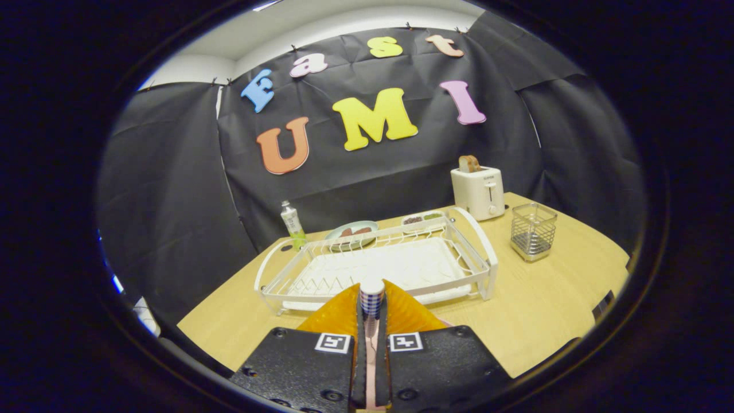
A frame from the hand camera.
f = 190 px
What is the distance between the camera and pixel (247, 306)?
~0.324 meters
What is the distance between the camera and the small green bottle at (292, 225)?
~0.627 meters
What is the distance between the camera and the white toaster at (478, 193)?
~0.489 meters
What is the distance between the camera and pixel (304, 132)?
~0.800 meters
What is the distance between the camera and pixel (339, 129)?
~0.792 meters
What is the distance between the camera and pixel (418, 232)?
~0.562 meters
